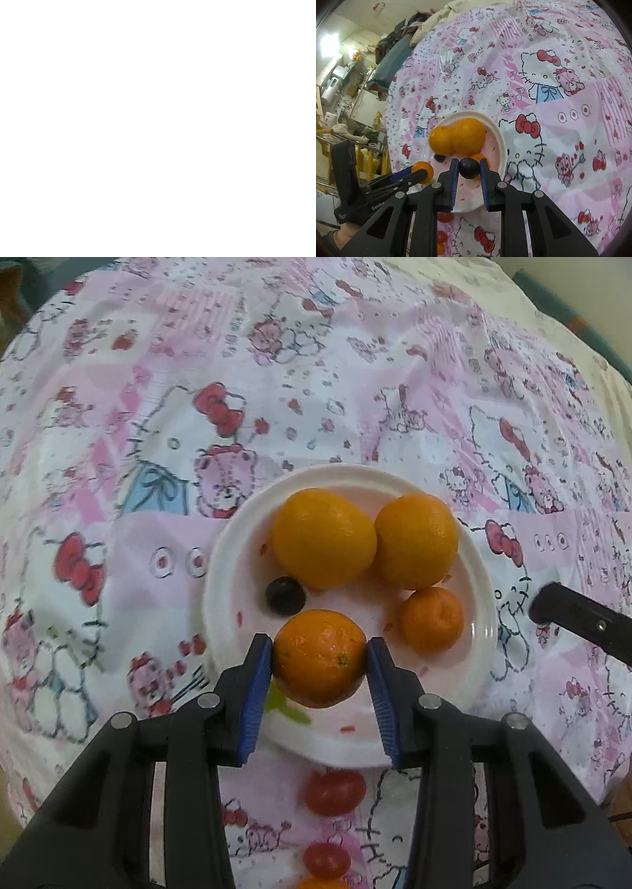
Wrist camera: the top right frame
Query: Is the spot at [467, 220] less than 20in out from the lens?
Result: yes
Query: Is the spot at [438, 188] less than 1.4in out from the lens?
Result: no
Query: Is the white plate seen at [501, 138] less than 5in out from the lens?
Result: no
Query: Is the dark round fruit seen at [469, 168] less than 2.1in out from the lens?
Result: no
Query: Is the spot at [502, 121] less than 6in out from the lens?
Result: no
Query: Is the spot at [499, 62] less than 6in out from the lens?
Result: no
